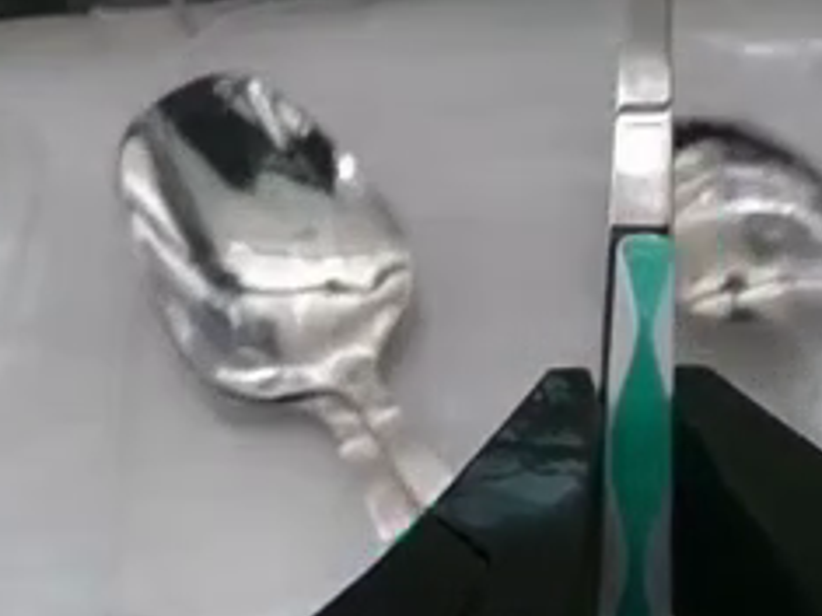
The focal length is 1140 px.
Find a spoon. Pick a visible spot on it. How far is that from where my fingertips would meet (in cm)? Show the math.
Where the fingertips would meet: at (608, 427), depth ≈ 11.0 cm
Spoon: at (264, 232), depth ≈ 18.6 cm
Forward = object depth - fingertip depth = 18.6 - 11.0 = 7.6 cm
Right of the fingertips ≈ -4.9 cm
Down from the fingertips ≈ -1.8 cm
Straight-line distance = sqrt(forward^2 + right^2 + down^2) = sqrt(7.6^2 + (-4.9)^2 + (-1.8)^2) = 9.2 cm
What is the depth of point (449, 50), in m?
0.229
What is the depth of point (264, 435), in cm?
19.1
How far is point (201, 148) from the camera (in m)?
0.194
